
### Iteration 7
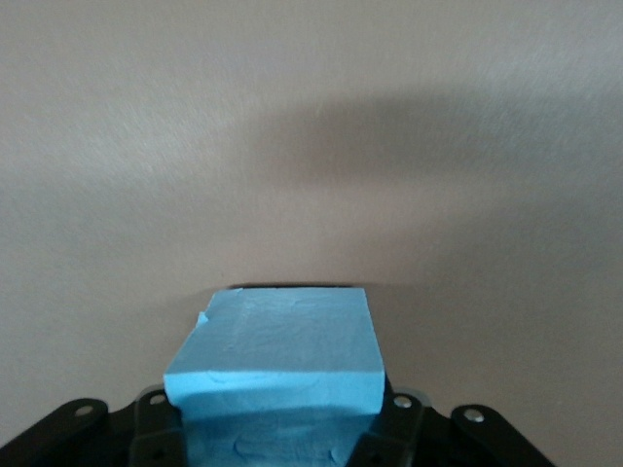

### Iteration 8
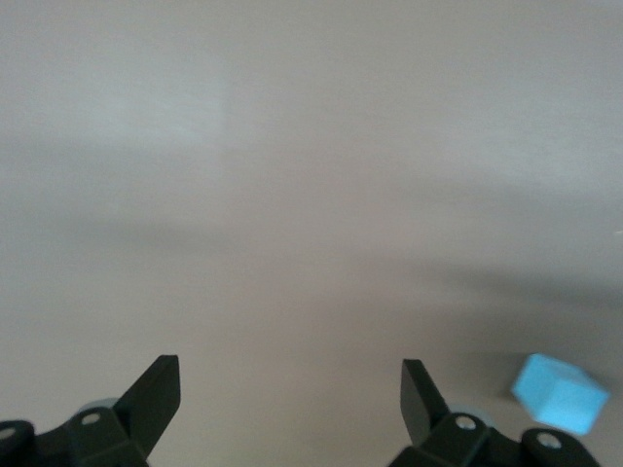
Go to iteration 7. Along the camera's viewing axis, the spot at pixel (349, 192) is one hundred fifty millimetres out.
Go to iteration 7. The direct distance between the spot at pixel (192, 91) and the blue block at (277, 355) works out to one hundred one millimetres.
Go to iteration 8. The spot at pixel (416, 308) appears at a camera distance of four hundred eighty-six millimetres.
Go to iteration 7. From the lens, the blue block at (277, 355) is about one hundred thirteen millimetres away.
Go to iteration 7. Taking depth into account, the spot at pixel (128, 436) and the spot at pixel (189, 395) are nineteen millimetres apart.
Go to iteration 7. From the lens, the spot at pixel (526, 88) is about one hundred thirty-nine millimetres away.
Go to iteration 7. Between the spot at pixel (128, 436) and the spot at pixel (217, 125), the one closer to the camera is the spot at pixel (128, 436).
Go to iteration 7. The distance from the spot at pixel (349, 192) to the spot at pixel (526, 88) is seventy-six millimetres.
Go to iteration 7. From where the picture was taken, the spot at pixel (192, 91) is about one hundred forty-two millimetres away.
